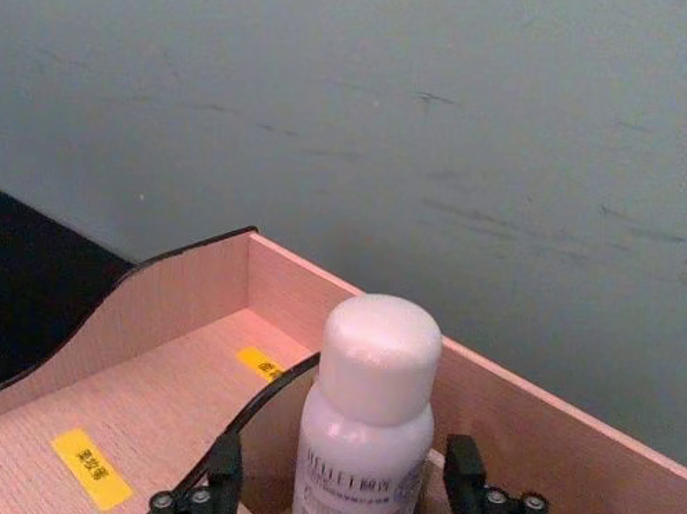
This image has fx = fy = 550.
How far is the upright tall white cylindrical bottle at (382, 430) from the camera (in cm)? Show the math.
Actual size ≈ 4.2 cm
Opposite edges: (300, 422), (432, 436)
Size in pixels = √((432 − 300)² + (436 − 422)²) = 133 px
Depth = focal length × actual size / size in pixels = 550 × 4.2 / 133 = 17.4 cm
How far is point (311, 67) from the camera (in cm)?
34.5
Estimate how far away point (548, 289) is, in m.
0.306
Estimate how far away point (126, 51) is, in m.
0.446
